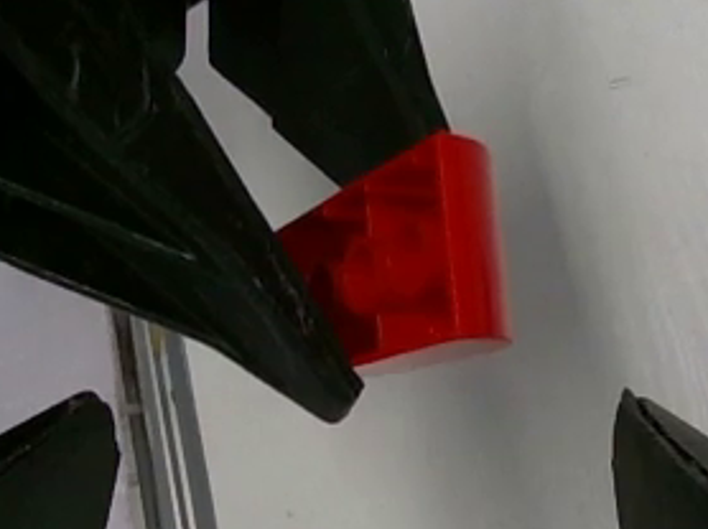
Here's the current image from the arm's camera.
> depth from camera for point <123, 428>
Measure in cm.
About 42.4 cm.
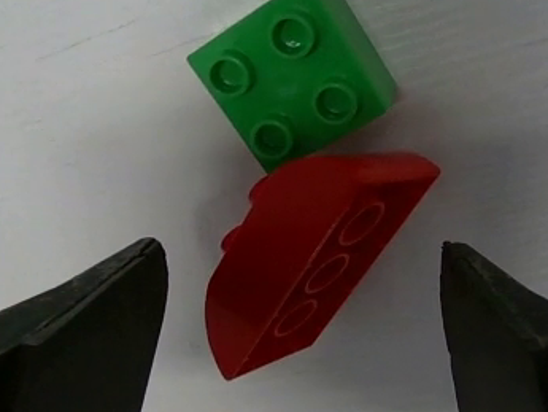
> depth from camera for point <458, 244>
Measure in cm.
About 13.7 cm.
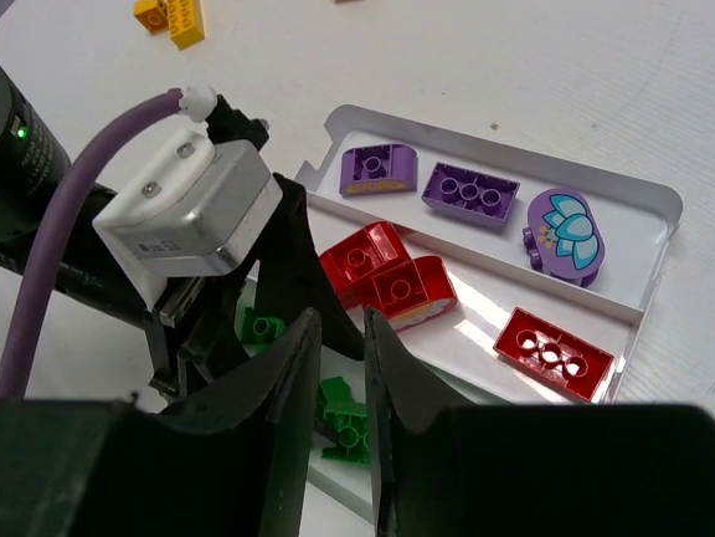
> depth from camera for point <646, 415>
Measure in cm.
About 3.4 cm.
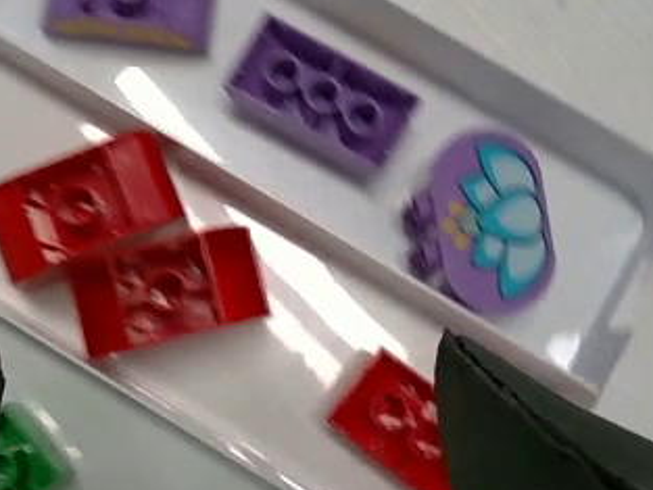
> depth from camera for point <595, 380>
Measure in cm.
About 28.0 cm.
